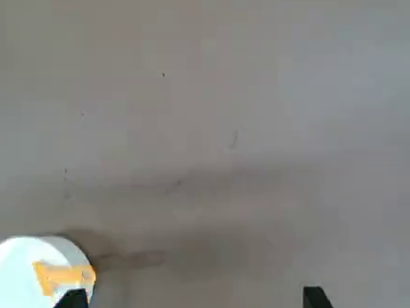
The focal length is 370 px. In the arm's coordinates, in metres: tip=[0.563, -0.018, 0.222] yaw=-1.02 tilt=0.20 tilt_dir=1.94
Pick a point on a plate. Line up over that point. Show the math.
Plate: pixel (22, 288)
Going straight down, the gripper lands at: (252, 198)
Offset right in the picture ≈ -0.264 m
Offset up in the picture ≈ -0.111 m
Picture right, in the arm's axes = (cos(yaw), sin(yaw)) = (cos(-1.02), sin(-1.02)) = (0.523, -0.852)
Picture up, in the arm's axes = (-sin(yaw), cos(yaw)) = (0.852, 0.523)
Move = offset right × picture right + offset up × picture up = -0.264 × (0.523, -0.852) + (-0.111) × (0.852, 0.523) = (-0.233, 0.167) m
Target = tip + move = (0.563, -0.018) + (-0.233, 0.167) = (0.330, 0.149) m
Distance to move = √((-0.233)² + 0.167²) = 0.287 m
Lined up before moving (within 0.02 m)? 0.287 ≥ 0.02, so no
